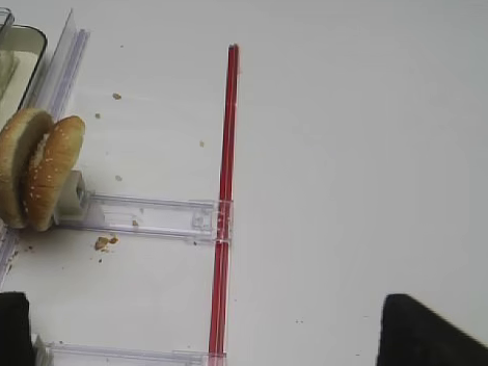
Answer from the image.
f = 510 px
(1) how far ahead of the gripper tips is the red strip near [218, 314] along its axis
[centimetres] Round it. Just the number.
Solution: 21
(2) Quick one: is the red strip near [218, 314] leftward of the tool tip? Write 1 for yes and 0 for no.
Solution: 0
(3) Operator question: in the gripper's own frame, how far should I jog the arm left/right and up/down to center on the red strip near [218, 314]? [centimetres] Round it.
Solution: 1 to the right and 14 down
